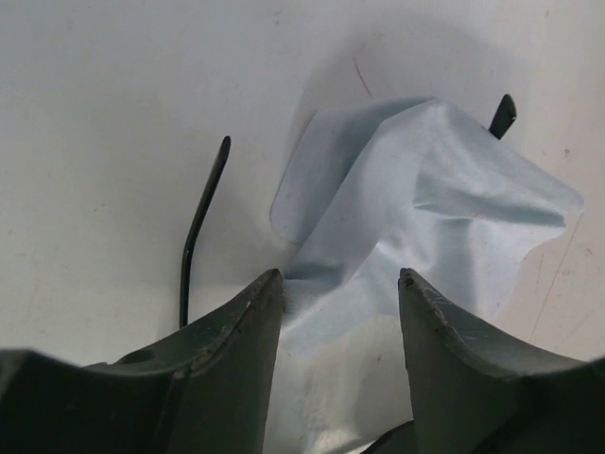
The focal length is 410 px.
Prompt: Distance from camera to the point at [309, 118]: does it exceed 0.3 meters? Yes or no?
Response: no

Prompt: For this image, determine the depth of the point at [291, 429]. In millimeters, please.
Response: I'd say 172 millimeters.

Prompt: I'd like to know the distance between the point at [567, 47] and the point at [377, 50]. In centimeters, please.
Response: 9.6 centimeters

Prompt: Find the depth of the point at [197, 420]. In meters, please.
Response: Estimated at 0.064 meters.

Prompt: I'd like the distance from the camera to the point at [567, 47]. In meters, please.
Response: Estimated at 0.167 meters.

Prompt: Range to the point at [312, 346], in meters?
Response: Close to 0.164 meters.

